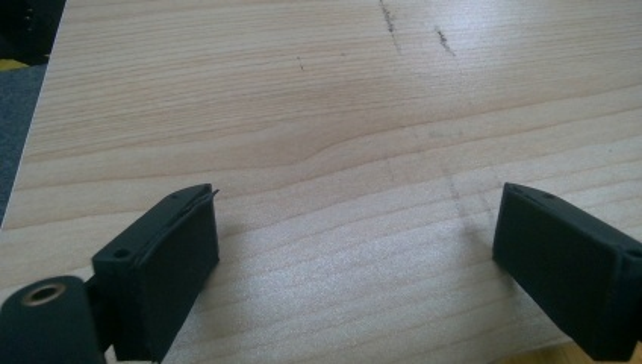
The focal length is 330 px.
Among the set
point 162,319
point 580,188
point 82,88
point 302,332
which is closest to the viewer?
point 162,319

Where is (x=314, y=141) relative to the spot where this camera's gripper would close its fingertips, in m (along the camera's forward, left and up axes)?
(0.006, 0.012, 0.022)

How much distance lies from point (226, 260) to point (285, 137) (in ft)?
0.157

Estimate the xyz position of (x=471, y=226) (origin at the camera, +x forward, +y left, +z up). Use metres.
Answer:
(0.104, -0.047, -0.014)

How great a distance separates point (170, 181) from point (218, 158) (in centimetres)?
1.8

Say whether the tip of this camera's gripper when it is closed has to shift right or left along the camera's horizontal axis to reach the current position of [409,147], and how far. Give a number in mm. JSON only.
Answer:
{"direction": "right", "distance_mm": 22}

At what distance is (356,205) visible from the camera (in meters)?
0.107

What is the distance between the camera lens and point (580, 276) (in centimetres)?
6.5

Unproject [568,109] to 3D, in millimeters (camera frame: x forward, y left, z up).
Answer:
(126, -95, 28)

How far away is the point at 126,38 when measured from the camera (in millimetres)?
146

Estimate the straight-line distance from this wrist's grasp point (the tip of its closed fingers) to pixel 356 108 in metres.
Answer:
0.038

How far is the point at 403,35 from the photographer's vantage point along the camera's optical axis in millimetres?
146

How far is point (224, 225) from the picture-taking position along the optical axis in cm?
10.4

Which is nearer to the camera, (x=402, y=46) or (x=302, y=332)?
(x=302, y=332)

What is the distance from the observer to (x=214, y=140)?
120 millimetres

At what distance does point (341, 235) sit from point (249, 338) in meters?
0.039

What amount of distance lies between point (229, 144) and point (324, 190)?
3.9cm

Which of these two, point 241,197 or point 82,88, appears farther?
point 82,88

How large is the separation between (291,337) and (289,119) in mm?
75

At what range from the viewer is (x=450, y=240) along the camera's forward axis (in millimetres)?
102

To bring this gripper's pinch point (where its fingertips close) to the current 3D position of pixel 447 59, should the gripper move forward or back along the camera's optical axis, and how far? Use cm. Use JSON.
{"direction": "forward", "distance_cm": 2.5}

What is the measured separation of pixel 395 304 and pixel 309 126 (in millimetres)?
68

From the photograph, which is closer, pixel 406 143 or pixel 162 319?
pixel 162 319

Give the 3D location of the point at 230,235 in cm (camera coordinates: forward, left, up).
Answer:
(10.3, 2.8, -1.7)

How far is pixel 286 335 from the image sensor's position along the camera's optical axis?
0.089 meters

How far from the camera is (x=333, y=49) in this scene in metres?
0.142

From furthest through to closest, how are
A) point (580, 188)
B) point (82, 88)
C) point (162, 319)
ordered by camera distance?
1. point (82, 88)
2. point (580, 188)
3. point (162, 319)
